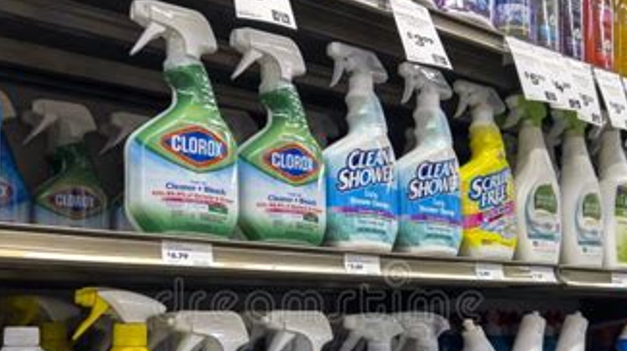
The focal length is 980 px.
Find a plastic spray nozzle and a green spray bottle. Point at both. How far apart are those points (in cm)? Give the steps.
Plastic spray nozzle: at (172, 29), depth ≈ 109.0 cm
Green spray bottle: at (182, 135), depth ≈ 105.5 cm
Gap in the image plane ≈ 12.4 cm
Depth gap = 109.0 - 105.5 = 3.5 cm
Total distance = sqrt(gap in the image plane^2 + depth gap^2) = sqrt(12.4^2 + 3.5^2) = 12.9 cm
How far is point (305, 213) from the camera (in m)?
1.154
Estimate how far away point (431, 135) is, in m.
1.306
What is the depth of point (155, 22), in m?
1.078
